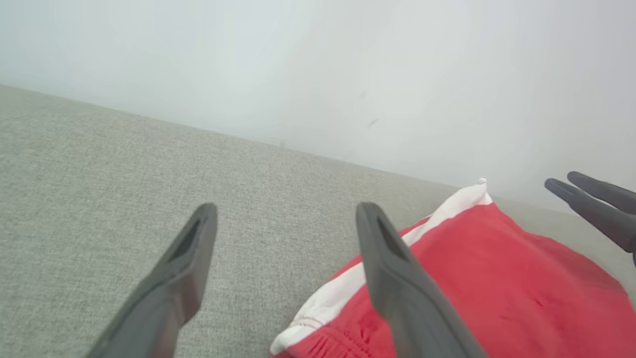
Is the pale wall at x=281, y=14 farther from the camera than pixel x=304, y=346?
yes
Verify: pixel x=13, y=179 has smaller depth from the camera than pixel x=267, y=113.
yes
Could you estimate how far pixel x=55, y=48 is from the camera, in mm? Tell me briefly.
About 400 mm from the camera.
